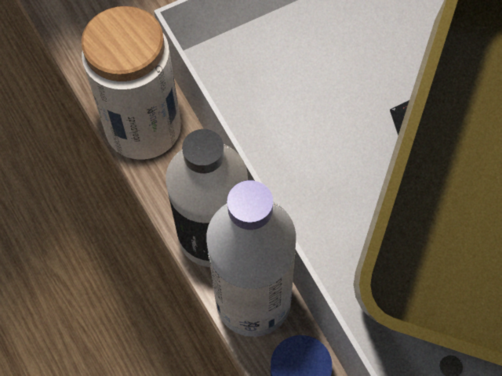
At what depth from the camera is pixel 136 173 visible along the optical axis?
82.8 centimetres

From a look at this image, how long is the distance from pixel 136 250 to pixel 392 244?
81.3 cm

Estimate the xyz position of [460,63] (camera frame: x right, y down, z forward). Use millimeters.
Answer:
(171, -101, 742)

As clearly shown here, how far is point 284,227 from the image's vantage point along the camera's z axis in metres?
0.632

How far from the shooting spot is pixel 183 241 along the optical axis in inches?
29.95

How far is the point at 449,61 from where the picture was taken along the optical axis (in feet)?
2.439

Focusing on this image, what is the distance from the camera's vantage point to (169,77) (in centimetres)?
75.3

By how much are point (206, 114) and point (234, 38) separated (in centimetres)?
11.9

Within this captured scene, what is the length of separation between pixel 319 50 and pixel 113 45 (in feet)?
0.793

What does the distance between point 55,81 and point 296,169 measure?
91.0cm

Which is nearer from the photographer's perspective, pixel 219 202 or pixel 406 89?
pixel 219 202

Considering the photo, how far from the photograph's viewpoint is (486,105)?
2.420 ft

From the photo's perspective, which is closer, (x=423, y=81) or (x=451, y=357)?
(x=423, y=81)

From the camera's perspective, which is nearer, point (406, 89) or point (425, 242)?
point (425, 242)

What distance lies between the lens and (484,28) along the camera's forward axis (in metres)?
0.744

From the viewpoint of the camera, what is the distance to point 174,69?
85.0cm

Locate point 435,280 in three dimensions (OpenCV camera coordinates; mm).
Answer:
(147, 73, 726)

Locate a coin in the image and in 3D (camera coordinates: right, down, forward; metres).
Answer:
[450, 366], at (0.163, 0.145, 0.742)

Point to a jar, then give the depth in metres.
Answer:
(132, 81), 0.719 metres
